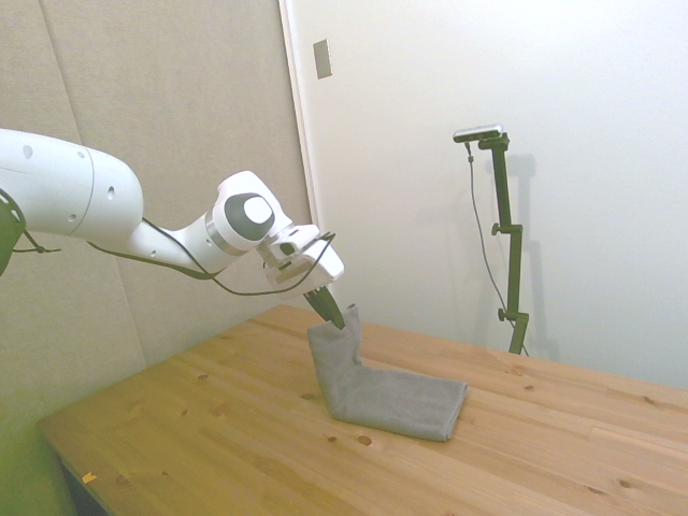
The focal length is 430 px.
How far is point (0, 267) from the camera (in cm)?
37.6
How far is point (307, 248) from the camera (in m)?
0.737
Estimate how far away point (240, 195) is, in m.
0.694
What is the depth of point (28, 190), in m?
0.431
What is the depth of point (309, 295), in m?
0.829
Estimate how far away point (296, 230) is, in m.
0.775
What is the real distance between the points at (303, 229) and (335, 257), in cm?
7.8
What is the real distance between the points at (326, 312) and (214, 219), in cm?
28.2
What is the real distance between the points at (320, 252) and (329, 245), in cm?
2.4
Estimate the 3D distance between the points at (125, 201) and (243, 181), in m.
0.262
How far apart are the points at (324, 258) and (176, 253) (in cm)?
24.2
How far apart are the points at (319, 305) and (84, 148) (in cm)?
47.4
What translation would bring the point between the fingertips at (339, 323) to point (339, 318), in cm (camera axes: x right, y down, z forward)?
0.0, -1.0, -0.9
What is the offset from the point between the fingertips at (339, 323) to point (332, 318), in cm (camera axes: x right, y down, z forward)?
-1.2, -1.1, -1.6
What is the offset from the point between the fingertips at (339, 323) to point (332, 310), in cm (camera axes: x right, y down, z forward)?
-1.2, -2.8, -1.8
